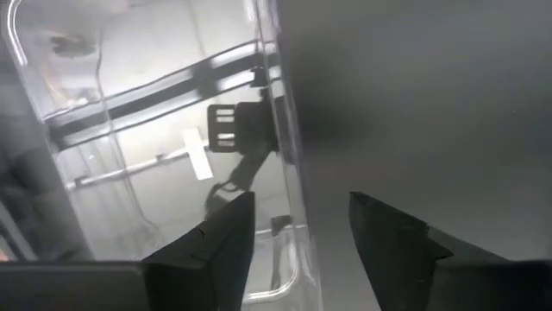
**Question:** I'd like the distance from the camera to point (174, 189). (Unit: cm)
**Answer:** 18.1

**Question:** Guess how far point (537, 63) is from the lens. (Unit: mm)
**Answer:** 156

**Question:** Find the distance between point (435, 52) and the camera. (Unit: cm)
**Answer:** 15.5

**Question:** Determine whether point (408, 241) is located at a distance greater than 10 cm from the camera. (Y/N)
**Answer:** N

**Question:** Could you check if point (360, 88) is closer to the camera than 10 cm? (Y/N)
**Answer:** N

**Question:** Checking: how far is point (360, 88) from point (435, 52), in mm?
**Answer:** 46

